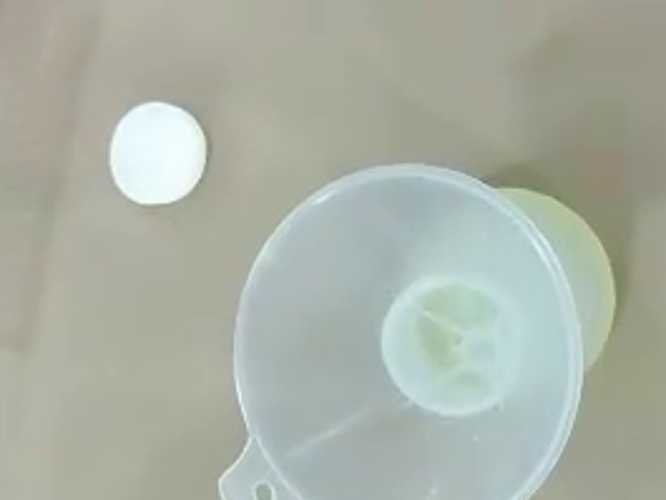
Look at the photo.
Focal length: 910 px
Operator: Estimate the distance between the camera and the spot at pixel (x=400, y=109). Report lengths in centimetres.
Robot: 45.0
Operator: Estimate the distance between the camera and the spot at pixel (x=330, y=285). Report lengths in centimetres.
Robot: 26.8
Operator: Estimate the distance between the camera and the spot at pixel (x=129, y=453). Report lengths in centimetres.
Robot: 50.5
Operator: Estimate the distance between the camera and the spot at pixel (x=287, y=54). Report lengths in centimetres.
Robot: 46.6
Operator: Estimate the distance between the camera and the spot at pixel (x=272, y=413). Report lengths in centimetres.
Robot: 25.3
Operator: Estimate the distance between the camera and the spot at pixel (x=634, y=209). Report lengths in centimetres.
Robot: 41.9
